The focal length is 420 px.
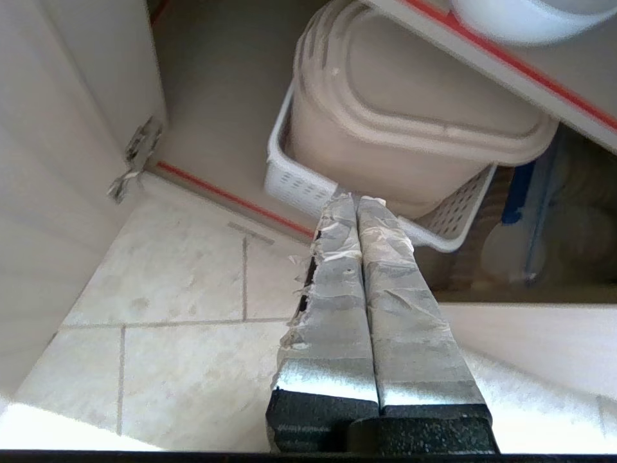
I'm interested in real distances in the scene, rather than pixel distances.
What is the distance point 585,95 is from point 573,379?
0.508 meters

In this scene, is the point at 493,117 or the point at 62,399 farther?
the point at 62,399

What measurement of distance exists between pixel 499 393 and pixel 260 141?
647mm

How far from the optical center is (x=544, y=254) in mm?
511

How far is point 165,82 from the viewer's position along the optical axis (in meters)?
0.647

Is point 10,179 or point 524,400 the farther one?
point 524,400

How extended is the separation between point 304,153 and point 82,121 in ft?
0.733

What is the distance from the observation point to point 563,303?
0.311 m

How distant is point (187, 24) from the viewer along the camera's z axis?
0.667 m

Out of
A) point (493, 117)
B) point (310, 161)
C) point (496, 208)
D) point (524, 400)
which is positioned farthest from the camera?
point (524, 400)

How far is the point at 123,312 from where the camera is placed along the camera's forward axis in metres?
0.651

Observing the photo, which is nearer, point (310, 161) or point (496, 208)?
point (310, 161)

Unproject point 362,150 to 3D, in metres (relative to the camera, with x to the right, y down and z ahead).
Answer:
(0.055, -0.082, 0.425)

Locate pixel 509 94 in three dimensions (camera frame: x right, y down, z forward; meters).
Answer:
(0.184, -0.126, 0.377)

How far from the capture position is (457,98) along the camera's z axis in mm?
371

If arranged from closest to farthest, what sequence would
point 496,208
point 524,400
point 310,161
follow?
point 310,161
point 496,208
point 524,400

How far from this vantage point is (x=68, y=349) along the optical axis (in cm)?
62.4

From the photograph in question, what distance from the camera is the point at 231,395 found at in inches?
26.39

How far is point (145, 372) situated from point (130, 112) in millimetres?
399

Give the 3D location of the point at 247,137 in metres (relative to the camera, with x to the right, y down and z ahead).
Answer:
(-0.096, -0.147, 0.659)

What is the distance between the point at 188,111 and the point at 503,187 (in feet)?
1.551

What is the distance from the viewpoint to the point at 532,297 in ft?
1.139

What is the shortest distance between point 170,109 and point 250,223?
218 mm
